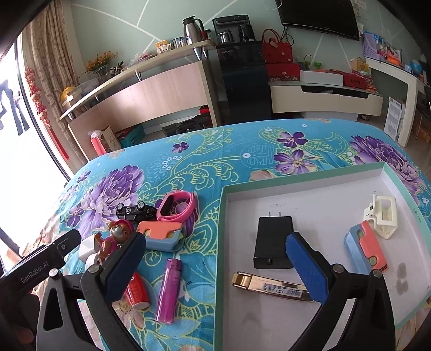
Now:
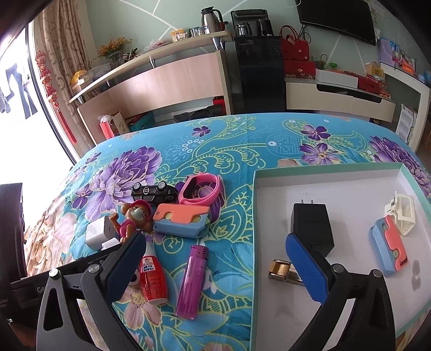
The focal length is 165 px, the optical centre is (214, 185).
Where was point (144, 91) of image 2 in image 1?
[132, 104]
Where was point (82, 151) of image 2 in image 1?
[75, 168]
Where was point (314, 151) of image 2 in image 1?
[289, 159]
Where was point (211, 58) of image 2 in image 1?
[195, 68]
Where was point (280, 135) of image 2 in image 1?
[255, 146]
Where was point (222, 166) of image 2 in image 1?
[197, 182]
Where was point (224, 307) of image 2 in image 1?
[196, 313]
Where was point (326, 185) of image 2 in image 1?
[298, 194]
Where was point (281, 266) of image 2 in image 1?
[244, 277]
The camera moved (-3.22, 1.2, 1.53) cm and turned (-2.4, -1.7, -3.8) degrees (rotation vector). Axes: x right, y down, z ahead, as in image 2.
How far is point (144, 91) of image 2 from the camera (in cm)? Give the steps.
Same point in image 1: (132, 104)
Lens distortion: too large to triangulate
Depth ≈ 126.3 cm
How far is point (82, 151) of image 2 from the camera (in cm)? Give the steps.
Same point in image 1: (75, 168)
Lens distortion: too large to triangulate
Depth ≈ 116.6 cm
